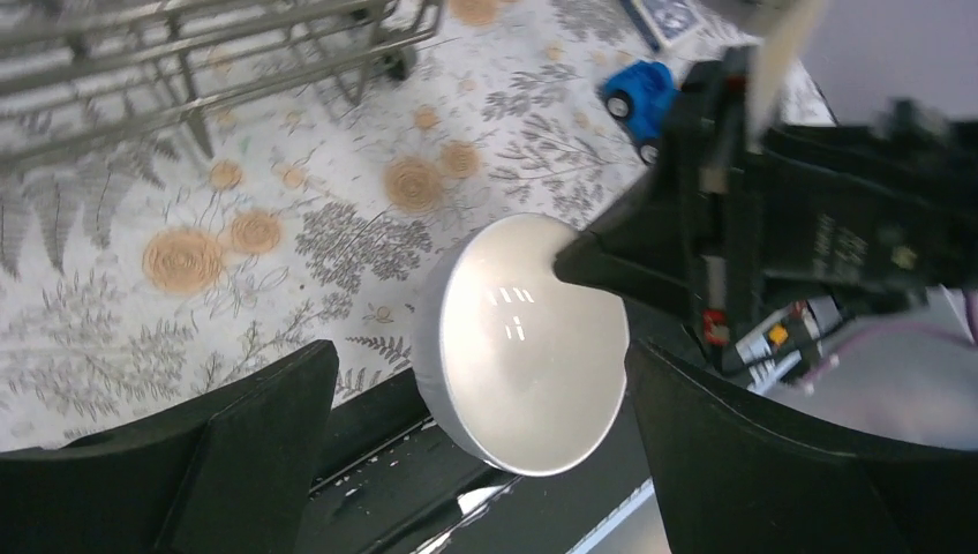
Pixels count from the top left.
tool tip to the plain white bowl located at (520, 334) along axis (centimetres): 6.7
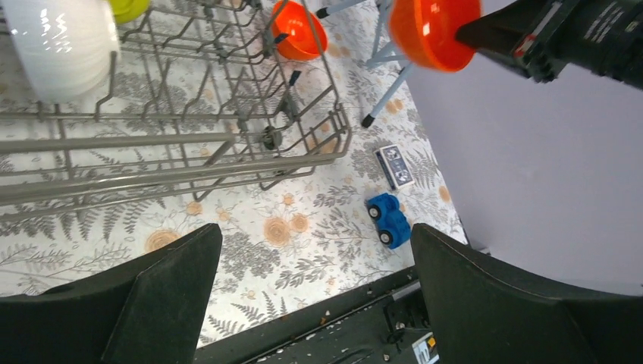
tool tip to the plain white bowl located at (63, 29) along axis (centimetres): 16.3
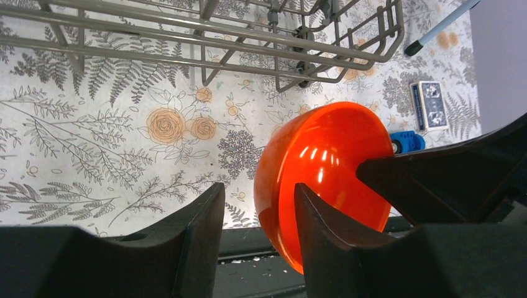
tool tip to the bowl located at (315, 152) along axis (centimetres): 4.8
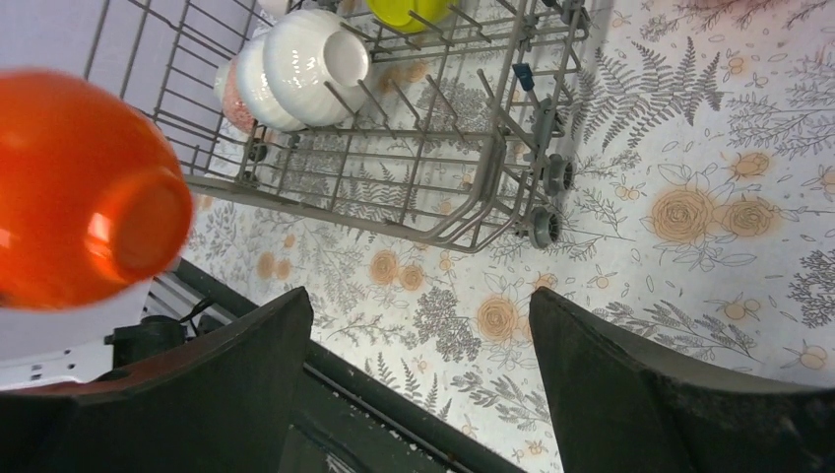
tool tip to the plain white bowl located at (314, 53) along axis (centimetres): 31.9
